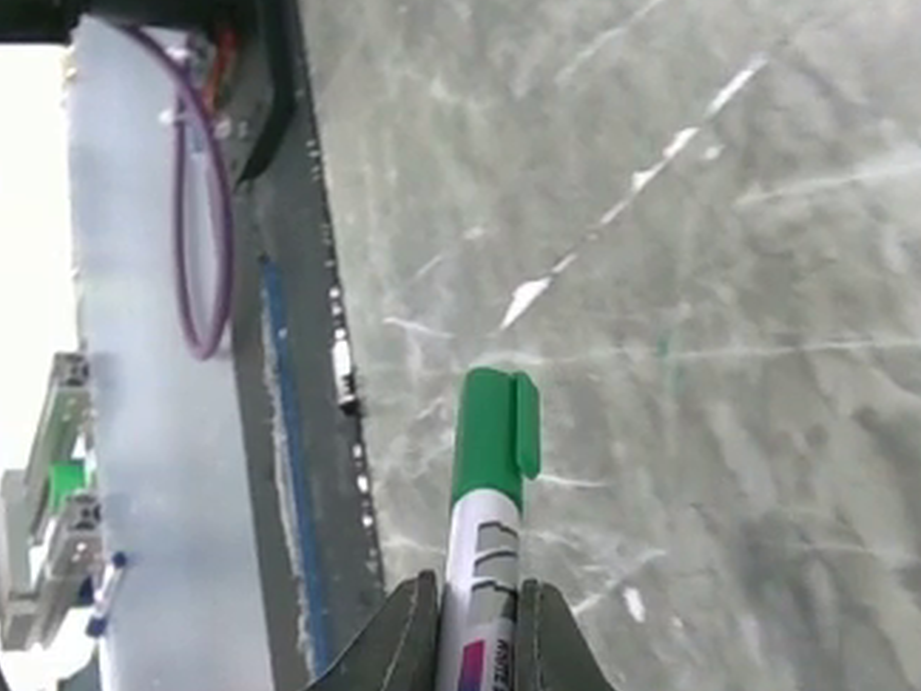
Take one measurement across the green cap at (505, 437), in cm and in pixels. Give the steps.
Physical size ≈ 1.3 cm
Opposite edges: (460, 434), (539, 441)
Apparent size = √((539 - 460)² + (441 - 434)²) = 79 px
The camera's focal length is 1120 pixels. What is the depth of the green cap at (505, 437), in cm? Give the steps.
Distance from the camera = focal length × physical size / apparent size = 1120 × 1.3 / 79 = 18.4 cm
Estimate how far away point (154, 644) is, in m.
0.683
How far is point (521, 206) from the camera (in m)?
0.290
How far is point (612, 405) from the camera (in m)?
0.255
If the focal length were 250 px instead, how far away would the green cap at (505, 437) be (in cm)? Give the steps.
Distance from the camera = focal length × physical size / apparent size = 250 × 1.3 / 79 = 4.1 cm
